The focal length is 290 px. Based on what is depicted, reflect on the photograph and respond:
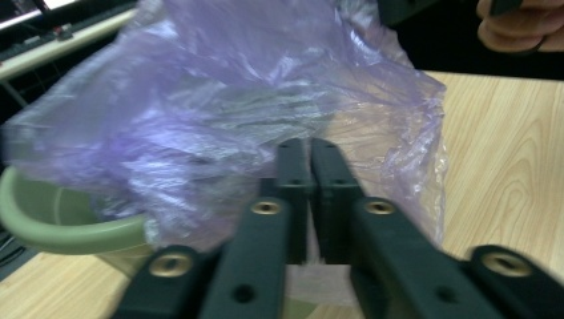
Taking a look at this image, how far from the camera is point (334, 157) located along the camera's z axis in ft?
0.326

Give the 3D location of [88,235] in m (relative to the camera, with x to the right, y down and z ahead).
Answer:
(-0.083, 0.033, 0.123)

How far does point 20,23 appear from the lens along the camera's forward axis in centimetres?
139.7

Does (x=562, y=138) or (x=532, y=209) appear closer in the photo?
(x=532, y=209)

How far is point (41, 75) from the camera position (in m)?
1.616

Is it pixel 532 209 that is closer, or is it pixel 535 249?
pixel 535 249

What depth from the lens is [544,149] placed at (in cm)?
32.9

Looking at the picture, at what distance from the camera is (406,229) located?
0.065 m

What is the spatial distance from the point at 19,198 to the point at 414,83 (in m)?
0.229

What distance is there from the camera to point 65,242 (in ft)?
0.393

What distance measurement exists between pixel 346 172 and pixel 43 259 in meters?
0.488

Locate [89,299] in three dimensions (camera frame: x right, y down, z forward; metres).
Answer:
(-0.221, 0.161, 0.328)

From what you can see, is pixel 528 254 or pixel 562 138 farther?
pixel 562 138

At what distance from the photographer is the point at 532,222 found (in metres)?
0.272

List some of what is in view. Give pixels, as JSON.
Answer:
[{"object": "film", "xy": [200, 113]}]

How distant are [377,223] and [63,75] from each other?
2.151m

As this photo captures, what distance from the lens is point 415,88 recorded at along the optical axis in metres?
0.149

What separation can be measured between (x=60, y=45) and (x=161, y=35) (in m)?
1.509
